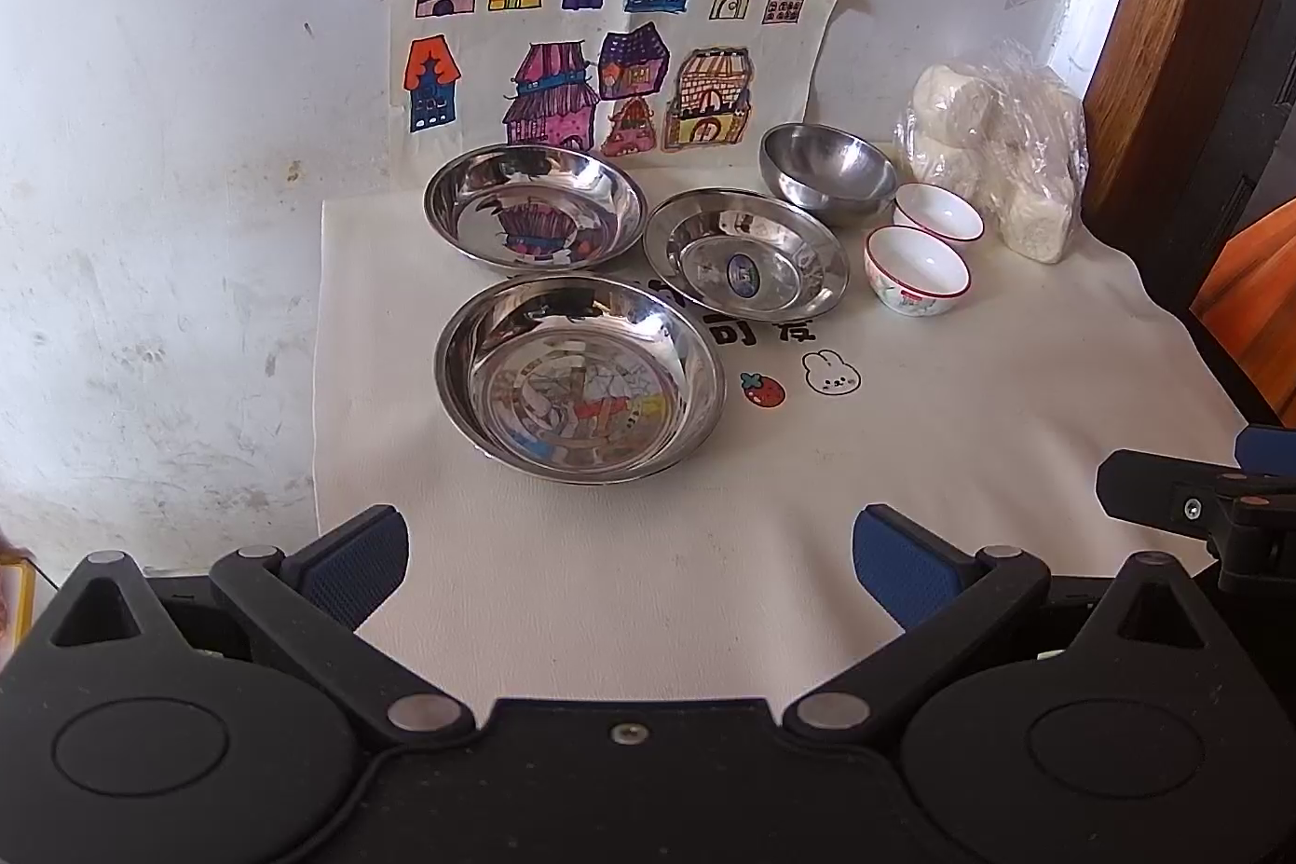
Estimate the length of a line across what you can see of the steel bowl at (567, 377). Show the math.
Physical span ~ 16.0 cm
Edge pixels: (435, 378), (723, 378)
Span in the image = 723 - 435 = 288 px
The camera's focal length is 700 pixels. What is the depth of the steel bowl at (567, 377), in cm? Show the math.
Depth = focal length * physical span / span in the image = 700 * 16.0 / 288 = 38.9 cm
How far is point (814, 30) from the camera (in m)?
0.556
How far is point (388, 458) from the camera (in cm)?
35.8
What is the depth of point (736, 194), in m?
0.547
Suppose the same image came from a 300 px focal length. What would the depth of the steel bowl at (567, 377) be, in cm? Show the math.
Depth = focal length * physical span / span in the image = 300 * 16.0 / 288 = 16.7 cm
